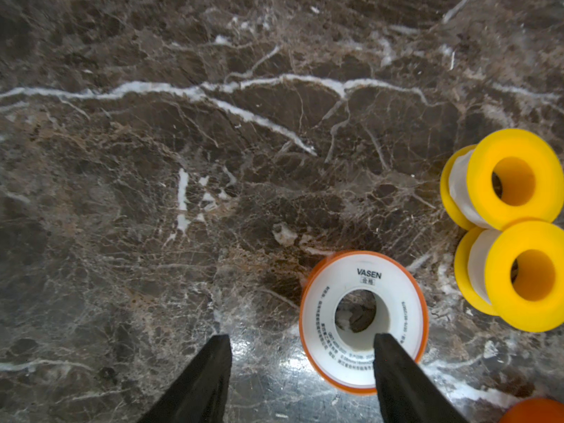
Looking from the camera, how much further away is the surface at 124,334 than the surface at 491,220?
Around 37mm, I think.
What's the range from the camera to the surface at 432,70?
Maybe 158mm.
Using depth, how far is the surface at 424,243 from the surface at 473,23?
They're about 152mm apart.
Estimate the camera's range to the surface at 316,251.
Its depth is about 156mm.
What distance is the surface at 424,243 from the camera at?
I'd say 151mm.
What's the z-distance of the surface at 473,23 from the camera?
It's about 159mm away.
